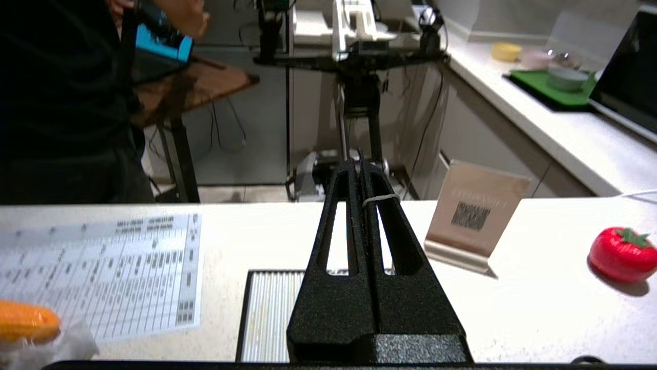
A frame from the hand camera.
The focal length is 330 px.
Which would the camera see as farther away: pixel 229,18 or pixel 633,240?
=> I'd go with pixel 229,18.
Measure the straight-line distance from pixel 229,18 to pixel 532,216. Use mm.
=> That's roughly 1237 mm.
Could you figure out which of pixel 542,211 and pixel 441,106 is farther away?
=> The farther one is pixel 441,106.
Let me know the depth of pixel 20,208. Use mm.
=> About 520 mm.
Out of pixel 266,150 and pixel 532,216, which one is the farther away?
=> Looks like pixel 266,150.
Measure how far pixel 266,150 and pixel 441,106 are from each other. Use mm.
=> Approximately 922 mm.
